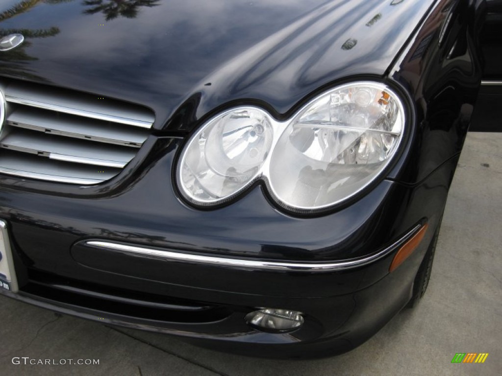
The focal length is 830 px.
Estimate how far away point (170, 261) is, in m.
1.617
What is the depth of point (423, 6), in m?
1.852
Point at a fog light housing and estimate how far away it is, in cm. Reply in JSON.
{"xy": [275, 320], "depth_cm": 170.1}
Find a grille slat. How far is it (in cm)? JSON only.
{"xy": [78, 104], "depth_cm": 174.4}
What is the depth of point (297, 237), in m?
1.572
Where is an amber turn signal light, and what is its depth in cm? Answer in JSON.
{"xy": [408, 248], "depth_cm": 170.6}
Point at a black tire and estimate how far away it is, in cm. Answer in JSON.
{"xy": [424, 271], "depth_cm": 211.9}
